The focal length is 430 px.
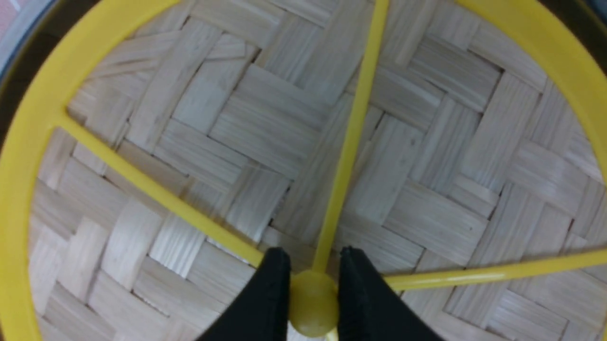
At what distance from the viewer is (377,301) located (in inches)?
3.41

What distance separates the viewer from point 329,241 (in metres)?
0.122

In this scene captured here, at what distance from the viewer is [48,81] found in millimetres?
123

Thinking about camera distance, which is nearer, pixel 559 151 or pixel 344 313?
pixel 344 313

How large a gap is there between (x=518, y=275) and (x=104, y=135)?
124 millimetres

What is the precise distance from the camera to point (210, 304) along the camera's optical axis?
4.63 inches

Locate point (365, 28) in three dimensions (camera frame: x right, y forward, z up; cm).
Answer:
(1.8, 12.8, 4.4)

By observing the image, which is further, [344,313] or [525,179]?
[525,179]

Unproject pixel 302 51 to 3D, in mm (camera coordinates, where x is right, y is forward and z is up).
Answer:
(-1, 124, 36)

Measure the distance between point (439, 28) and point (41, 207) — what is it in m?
0.128

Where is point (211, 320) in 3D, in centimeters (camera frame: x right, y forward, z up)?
(-2.6, 11.9, -4.0)

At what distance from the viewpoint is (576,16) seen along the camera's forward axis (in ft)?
0.442

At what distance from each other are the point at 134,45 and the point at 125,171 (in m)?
0.037

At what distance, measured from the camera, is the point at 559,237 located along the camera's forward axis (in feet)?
0.411

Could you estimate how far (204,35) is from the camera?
125 millimetres

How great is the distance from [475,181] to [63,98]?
0.121 meters

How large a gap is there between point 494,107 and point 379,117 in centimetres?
3.8

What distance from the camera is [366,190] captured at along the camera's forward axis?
4.70 inches

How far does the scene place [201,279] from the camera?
11.6cm

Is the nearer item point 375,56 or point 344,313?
point 344,313

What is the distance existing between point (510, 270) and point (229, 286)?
79 millimetres
